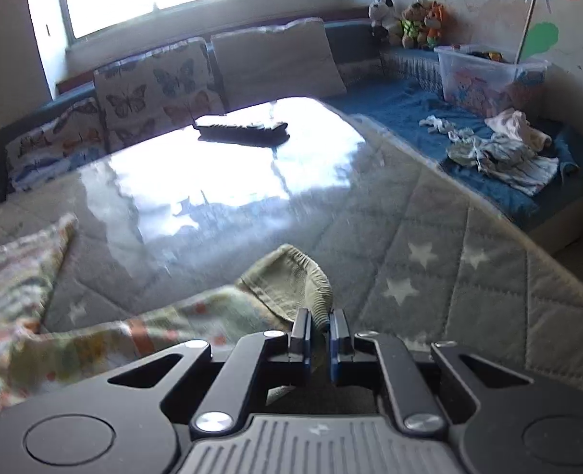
### Looking at this photo, what's the depth of the plastic box near x=482, y=79, in cm?
109.3

### How far off is the point at x=87, y=392 from whoever took this picture, in cm?
6.0

### Does the sleeve cuff near x=300, y=279 sit beyond the 8.8 centimeters mark from the camera?
yes

### Judge whether the point at x=400, y=355 lies more than 4 centimeters away from the camera.
yes

### Need depth of the point at x=305, y=95 from the camera. In cm, please.
167.8

### Measured from the camera, is the point at x=222, y=55 farther than the point at x=386, y=118?
yes

